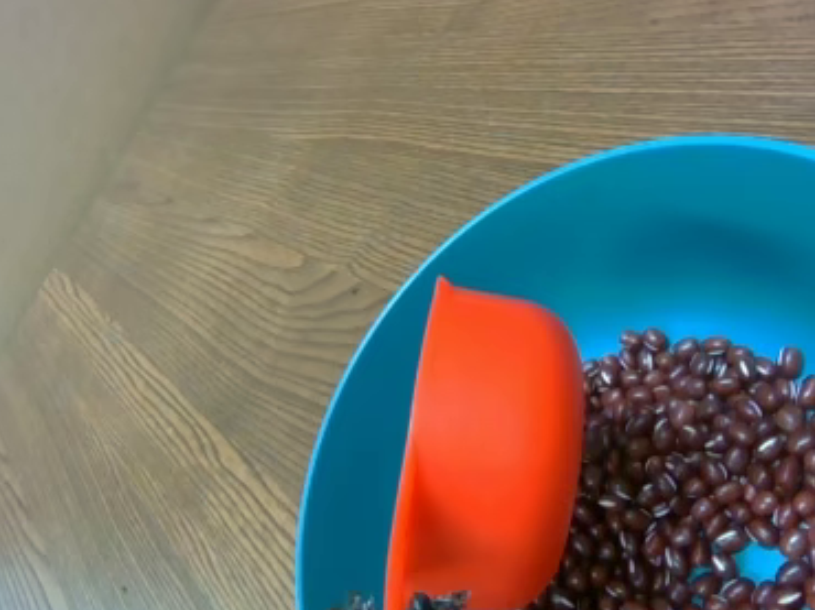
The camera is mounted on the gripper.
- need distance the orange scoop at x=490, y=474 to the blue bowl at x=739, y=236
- 11.1 centimeters
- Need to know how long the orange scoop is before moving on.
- 5.5 centimeters
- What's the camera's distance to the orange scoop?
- 11.3 centimeters
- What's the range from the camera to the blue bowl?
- 18.1 centimeters
